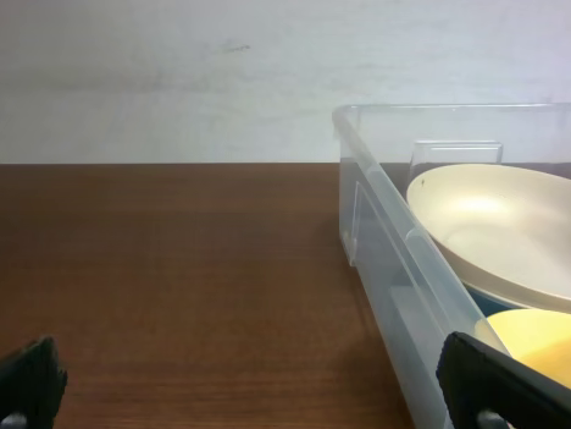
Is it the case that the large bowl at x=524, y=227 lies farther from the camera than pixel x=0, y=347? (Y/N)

Y

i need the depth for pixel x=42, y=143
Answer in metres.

around 0.601 m

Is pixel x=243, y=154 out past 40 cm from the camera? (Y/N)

Y

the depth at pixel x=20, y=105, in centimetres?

around 57.1 cm

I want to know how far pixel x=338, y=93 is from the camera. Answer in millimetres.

around 588 mm

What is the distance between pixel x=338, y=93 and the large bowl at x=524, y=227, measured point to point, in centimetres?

around 30.6 cm

